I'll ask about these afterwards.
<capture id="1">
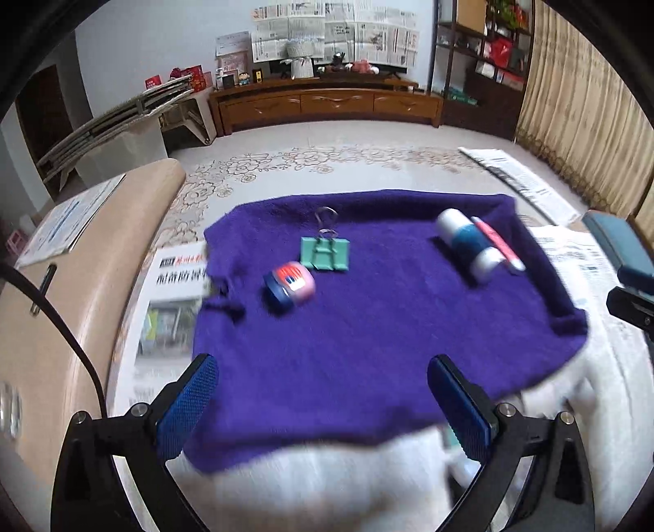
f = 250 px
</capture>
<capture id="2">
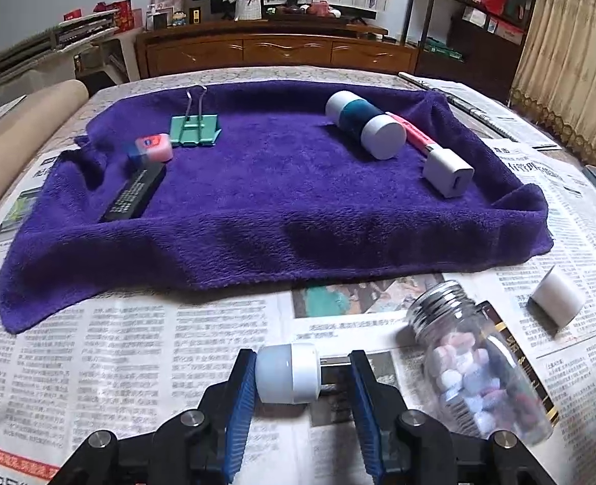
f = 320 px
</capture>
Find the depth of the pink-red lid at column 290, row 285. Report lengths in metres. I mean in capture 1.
roughly 0.196 m
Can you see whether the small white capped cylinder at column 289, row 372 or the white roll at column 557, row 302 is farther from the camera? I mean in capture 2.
the white roll
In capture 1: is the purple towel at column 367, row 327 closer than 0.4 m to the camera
yes
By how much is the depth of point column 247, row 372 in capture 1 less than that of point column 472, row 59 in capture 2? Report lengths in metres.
1.761 m
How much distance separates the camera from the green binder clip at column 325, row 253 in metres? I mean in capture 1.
roughly 0.222 m
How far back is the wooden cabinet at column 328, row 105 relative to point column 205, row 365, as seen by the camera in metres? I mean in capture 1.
roughly 1.450 m
